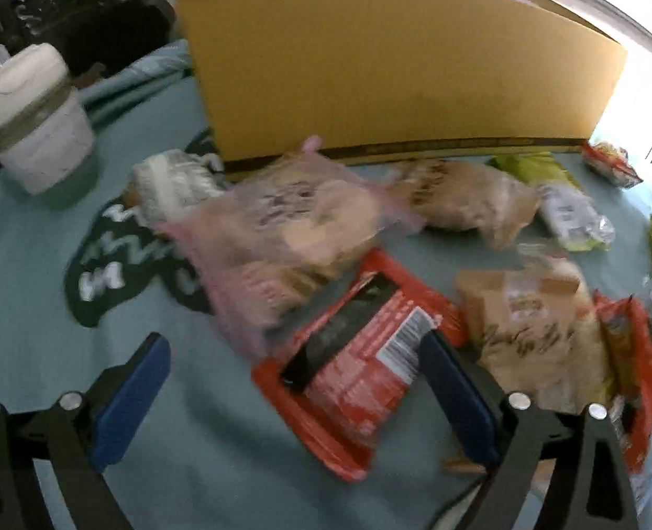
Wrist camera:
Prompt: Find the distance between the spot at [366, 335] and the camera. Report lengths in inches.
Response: 4.8 in.

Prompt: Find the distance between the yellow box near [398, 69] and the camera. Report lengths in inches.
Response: 6.1 in.

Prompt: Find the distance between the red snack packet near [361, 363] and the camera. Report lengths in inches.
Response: 4.7 in.

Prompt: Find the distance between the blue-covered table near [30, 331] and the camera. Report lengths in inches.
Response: 5.5 in.

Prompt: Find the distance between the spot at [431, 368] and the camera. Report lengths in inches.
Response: 4.1 in.

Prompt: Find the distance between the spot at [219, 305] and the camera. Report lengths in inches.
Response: 5.5 in.

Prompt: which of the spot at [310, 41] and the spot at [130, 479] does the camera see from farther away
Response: The spot at [310, 41].

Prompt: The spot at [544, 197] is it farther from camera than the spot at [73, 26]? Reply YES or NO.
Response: NO.

